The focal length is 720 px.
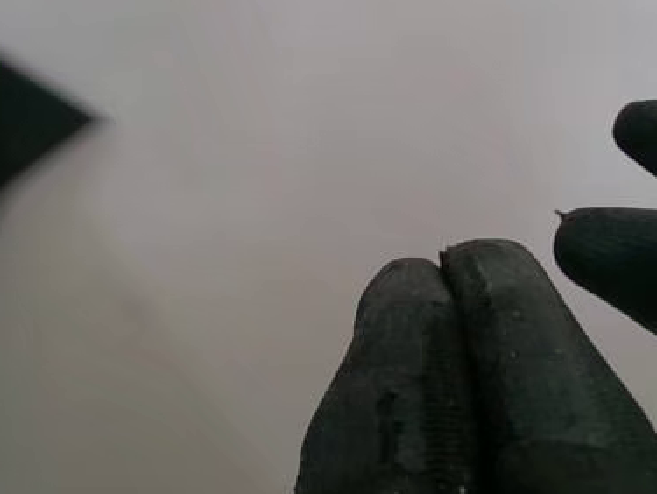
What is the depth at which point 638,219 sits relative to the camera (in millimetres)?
124

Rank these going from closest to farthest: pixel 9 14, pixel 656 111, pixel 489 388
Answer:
pixel 489 388
pixel 656 111
pixel 9 14

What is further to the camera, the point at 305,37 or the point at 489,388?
the point at 305,37

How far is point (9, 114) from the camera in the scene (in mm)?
456

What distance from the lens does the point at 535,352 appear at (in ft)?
0.22

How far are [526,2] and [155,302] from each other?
35.8cm

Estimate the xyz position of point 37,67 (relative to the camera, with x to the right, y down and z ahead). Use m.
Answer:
(-0.175, -0.109, 0.445)

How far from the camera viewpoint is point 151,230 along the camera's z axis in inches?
21.06

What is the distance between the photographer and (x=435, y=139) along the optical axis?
1.731 ft

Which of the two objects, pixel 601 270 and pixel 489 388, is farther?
pixel 601 270

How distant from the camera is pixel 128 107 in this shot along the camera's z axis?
472 millimetres

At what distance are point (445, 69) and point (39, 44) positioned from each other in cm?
26.0

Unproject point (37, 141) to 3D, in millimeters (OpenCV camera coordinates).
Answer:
(-184, -68, 470)

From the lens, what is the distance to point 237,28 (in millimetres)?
451

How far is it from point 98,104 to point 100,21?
55mm

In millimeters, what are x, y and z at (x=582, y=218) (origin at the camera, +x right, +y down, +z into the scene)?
(48, -5, 132)

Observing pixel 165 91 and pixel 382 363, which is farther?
pixel 165 91

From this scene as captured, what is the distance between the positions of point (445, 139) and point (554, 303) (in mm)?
465

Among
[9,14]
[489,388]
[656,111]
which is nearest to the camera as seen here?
[489,388]

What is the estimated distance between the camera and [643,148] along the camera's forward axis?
194 mm

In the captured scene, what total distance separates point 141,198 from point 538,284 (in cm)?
46.4

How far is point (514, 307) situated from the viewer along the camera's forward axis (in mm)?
75

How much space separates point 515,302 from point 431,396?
0.68 inches
